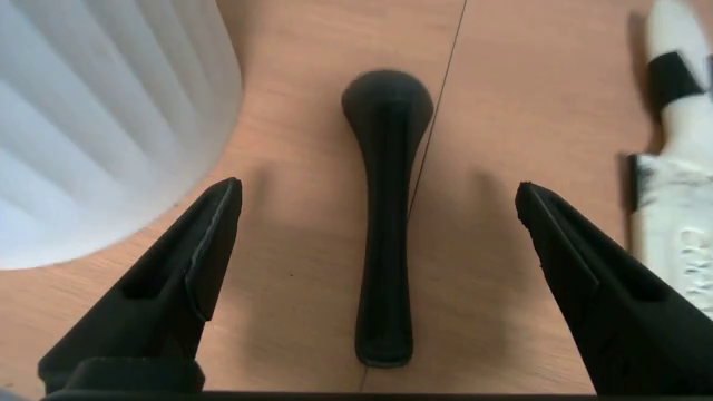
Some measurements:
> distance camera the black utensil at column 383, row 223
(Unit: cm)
Its depth is about 17.0 centimeters.
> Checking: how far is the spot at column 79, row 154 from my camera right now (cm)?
Roughly 12.8 centimeters from the viewpoint.
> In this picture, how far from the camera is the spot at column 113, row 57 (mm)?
That's 116 millimeters.
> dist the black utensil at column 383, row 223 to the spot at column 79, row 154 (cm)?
Just about 12.2 centimeters.
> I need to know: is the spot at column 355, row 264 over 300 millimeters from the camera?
No.
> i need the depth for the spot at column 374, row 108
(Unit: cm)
Approximately 18.8 centimeters.
